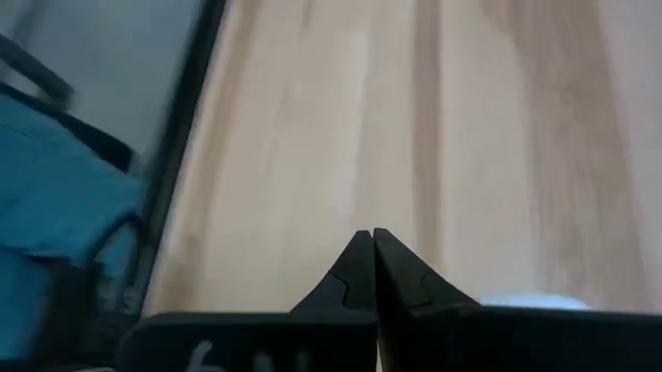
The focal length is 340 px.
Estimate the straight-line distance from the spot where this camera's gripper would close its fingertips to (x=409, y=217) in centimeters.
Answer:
6.3

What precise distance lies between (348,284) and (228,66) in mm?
188

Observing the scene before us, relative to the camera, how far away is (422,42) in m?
0.20

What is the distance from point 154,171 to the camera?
192 millimetres

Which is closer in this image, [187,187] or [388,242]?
[388,242]

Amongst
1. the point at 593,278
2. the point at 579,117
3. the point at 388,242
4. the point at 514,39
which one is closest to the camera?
the point at 388,242

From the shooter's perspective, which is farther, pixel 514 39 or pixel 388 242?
pixel 514 39

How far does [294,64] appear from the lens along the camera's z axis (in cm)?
20.6

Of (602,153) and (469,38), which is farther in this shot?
(469,38)

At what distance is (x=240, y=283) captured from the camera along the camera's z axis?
6.51 inches

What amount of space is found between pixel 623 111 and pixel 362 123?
0.443 ft

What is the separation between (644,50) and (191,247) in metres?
0.27

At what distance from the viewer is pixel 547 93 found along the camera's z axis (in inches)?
7.07

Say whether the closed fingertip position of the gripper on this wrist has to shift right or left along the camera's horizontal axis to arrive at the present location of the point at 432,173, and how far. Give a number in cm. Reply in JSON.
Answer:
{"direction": "right", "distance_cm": 3.8}

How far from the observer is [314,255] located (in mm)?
166

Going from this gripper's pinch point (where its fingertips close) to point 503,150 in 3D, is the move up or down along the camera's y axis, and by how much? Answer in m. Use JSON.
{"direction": "up", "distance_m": 0.038}

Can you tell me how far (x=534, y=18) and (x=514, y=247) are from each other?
5.47 inches

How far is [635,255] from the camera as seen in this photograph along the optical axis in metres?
0.15

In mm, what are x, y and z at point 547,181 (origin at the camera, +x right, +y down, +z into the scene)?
(104, -4, 165)

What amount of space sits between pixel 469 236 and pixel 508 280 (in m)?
0.03

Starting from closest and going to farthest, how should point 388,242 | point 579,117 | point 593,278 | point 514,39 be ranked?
point 388,242 → point 593,278 → point 579,117 → point 514,39

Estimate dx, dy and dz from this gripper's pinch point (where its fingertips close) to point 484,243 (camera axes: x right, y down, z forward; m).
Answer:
(0.059, 0.007, 0.049)

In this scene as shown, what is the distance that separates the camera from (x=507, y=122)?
17.7 cm

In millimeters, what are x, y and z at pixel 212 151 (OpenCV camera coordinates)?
(-72, -22, 192)

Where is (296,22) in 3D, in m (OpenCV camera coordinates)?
(-0.027, -0.109, 0.217)

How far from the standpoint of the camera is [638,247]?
150 mm

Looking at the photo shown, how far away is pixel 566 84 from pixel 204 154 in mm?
205
